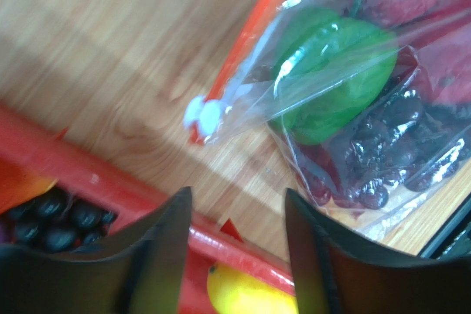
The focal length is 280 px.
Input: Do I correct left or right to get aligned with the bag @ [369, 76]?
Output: right
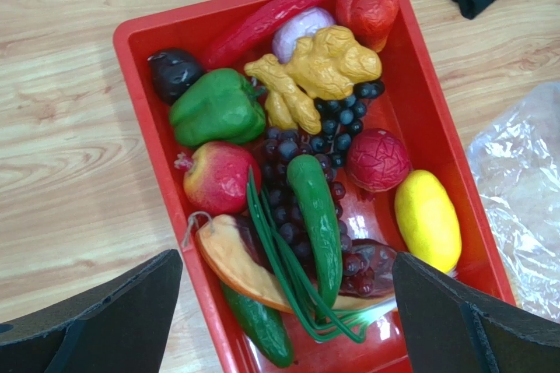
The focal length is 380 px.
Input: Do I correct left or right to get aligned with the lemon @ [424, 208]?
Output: right
